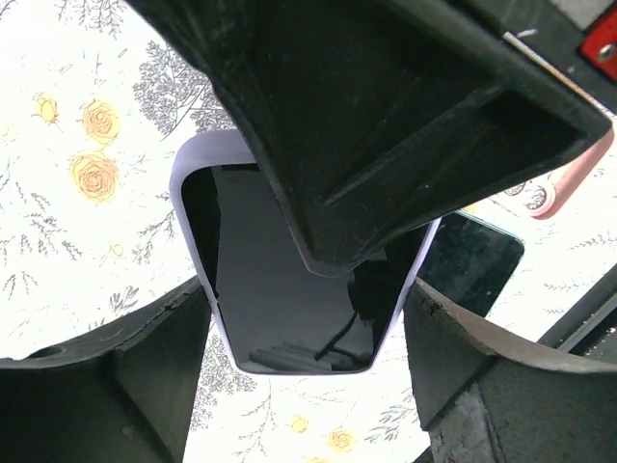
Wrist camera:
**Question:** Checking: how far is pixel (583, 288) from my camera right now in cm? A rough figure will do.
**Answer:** 26 cm

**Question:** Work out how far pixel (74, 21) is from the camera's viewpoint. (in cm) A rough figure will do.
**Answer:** 24 cm

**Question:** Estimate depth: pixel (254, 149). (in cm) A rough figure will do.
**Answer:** 7 cm

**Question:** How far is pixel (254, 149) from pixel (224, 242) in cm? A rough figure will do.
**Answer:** 6 cm

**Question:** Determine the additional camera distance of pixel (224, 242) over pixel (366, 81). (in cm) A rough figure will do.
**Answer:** 6 cm

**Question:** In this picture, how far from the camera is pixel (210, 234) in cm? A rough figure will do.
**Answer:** 12 cm

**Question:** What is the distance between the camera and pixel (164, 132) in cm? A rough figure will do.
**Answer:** 25 cm

